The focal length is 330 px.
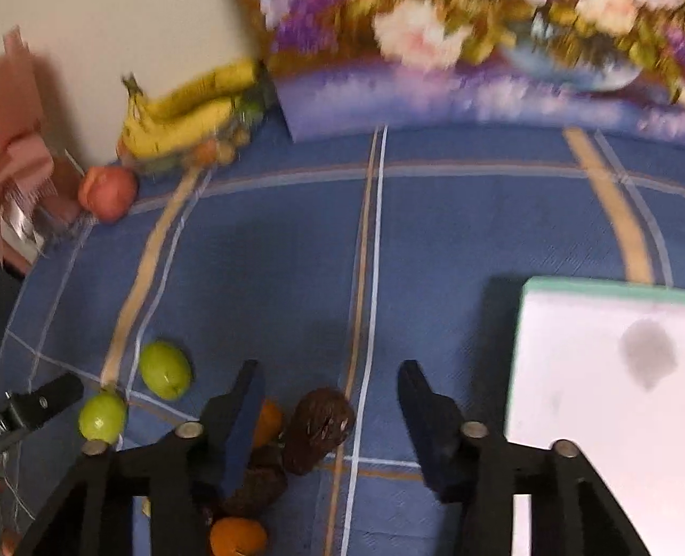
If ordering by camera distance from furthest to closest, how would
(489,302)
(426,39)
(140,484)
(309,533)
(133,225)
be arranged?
(133,225), (426,39), (489,302), (309,533), (140,484)

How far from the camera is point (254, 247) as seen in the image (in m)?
0.27

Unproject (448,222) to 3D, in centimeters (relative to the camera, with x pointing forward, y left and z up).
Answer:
(23.0, -7.8, 4.1)

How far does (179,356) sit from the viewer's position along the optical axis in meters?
0.21

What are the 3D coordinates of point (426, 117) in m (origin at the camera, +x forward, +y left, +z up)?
(0.288, -0.084, 0.158)

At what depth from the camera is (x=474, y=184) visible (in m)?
0.24

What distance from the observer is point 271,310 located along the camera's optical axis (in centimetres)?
23.1

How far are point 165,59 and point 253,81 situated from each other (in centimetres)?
16.5

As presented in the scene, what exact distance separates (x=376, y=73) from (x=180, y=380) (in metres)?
0.31

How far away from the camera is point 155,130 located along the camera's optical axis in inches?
12.79

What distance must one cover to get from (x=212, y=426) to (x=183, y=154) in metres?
0.36

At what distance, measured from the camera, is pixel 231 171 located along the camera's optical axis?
0.34 m

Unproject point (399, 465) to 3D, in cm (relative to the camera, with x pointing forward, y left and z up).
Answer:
(16.1, -3.3, -10.5)

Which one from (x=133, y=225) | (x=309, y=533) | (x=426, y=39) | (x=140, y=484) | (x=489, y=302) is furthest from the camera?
(x=133, y=225)

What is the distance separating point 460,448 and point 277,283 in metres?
0.19

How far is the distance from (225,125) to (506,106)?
11.47 inches

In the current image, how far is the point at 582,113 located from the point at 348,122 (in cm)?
25.0

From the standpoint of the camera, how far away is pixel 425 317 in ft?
0.66

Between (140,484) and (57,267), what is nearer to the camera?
(140,484)

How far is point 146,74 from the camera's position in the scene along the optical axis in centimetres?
32.6

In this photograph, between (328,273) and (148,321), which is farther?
(148,321)

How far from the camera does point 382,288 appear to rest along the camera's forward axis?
0.22 meters

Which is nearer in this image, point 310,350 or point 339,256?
point 310,350
